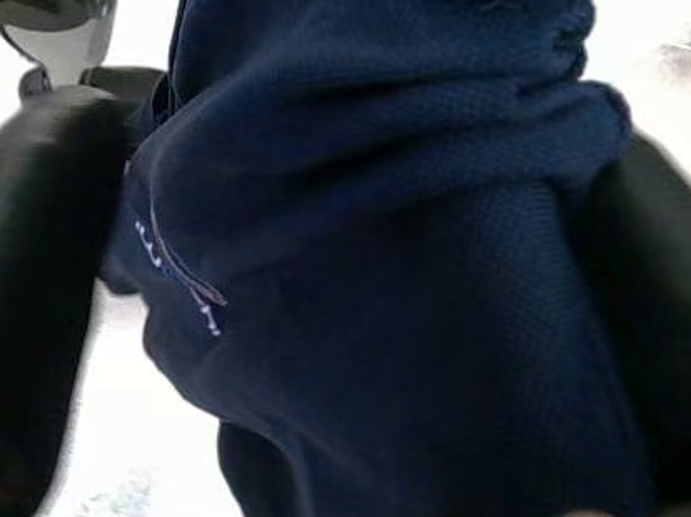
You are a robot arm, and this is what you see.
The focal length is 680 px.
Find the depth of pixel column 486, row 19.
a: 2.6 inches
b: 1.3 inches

a

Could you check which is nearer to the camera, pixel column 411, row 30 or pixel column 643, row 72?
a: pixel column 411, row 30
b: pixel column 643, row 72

a

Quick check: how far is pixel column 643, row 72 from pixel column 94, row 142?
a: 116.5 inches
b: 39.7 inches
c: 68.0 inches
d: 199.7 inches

b

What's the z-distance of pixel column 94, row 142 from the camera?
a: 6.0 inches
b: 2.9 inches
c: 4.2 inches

b

